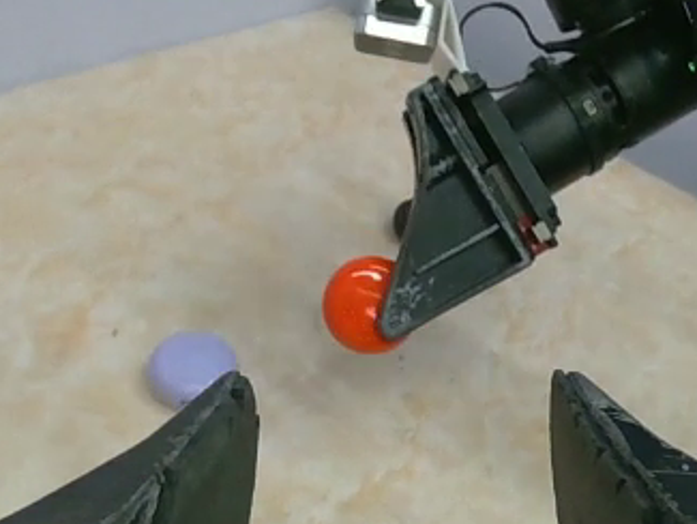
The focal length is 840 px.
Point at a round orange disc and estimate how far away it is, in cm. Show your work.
Pixel: (354, 295)
Opposite edges: (356, 261), (363, 353)
Apparent span = sqrt((363 - 356)**2 + (353 - 261)**2) = 92 px
Physical span ~ 4.6 cm
Depth = focal length * physical span / apparent span = 840 * 4.6 / 92 = 42.0 cm
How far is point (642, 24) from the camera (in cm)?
40.1
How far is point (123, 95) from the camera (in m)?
0.701
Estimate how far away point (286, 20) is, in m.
0.893
